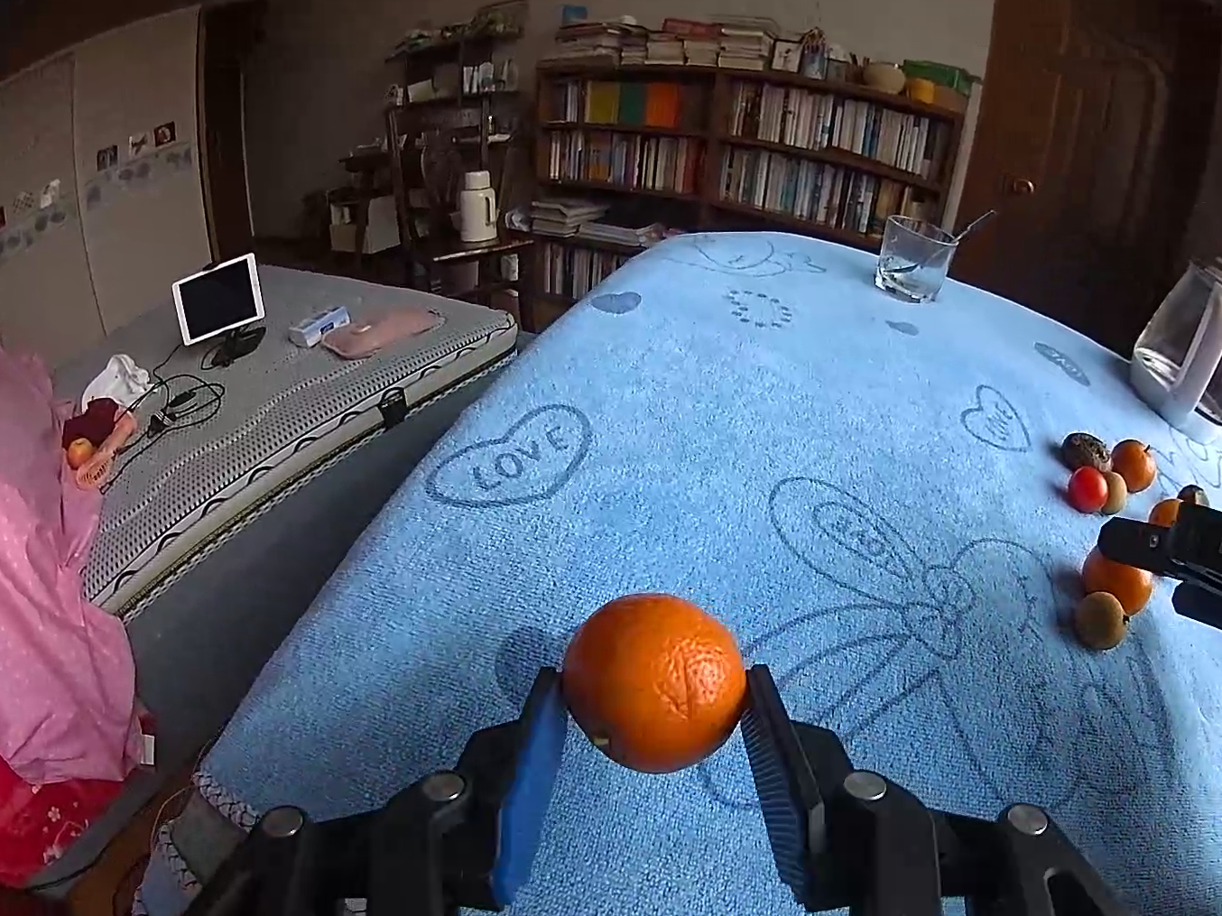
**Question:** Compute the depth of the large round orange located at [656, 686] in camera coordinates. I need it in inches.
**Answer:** 4.0 inches

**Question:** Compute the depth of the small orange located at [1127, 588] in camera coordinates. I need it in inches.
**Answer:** 7.6 inches

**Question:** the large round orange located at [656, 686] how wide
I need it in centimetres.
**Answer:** 3.7 centimetres

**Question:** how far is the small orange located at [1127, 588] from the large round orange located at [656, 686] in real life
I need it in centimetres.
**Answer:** 24.5 centimetres

